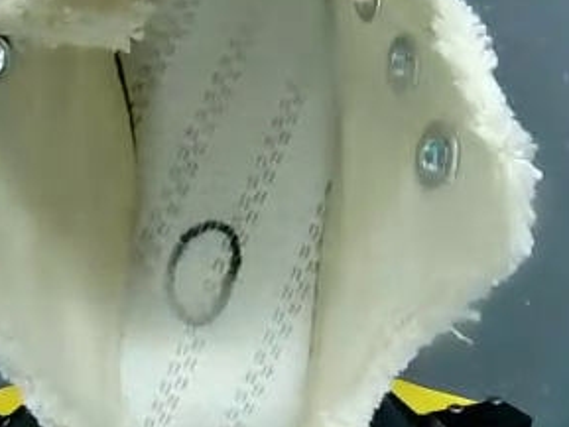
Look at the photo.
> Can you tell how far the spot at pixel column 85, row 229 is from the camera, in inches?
~3.8 inches
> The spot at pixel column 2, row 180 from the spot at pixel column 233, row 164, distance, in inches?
~3.1 inches
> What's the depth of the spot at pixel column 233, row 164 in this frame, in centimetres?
~13.3 centimetres
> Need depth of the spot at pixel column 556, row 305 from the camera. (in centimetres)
~16.3 centimetres
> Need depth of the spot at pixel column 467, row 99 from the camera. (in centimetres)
~4.8 centimetres
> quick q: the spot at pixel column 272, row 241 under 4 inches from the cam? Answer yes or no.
no
